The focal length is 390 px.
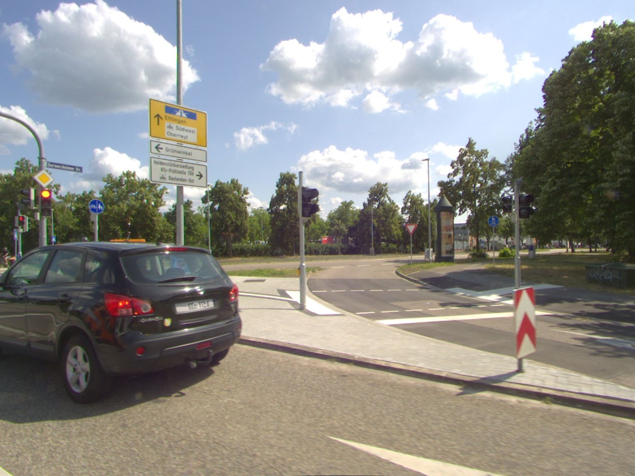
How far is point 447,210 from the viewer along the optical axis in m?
30.1

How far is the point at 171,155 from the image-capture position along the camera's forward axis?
42.6 ft

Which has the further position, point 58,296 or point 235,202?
point 235,202

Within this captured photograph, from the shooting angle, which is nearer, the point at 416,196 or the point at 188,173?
the point at 188,173

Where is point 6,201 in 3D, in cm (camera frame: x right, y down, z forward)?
(-4464, -506, 5888)

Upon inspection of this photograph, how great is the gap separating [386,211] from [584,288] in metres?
56.0

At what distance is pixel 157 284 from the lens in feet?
13.0

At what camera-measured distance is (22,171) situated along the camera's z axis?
52.3 meters

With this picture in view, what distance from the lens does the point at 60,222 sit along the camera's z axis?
5433cm

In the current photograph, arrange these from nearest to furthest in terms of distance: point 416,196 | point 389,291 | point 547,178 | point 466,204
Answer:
point 389,291
point 547,178
point 466,204
point 416,196

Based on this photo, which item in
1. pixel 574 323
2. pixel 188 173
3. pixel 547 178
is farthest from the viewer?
pixel 547 178

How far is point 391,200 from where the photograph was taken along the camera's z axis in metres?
70.0

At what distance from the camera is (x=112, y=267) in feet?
13.1

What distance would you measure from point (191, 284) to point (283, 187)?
1996 inches

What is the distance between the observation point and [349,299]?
12082 millimetres

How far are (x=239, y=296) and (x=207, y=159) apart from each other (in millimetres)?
9874

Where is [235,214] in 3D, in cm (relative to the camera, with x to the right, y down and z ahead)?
(-1007, -284, 4904)

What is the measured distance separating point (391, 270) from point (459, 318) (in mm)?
16795

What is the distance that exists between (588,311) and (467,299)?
3.42 metres

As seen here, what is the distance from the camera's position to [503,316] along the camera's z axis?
916cm

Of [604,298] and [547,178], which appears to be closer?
[604,298]

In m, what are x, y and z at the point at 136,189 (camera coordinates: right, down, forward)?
(-19.70, -5.13, 43.78)

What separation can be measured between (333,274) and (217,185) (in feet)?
102
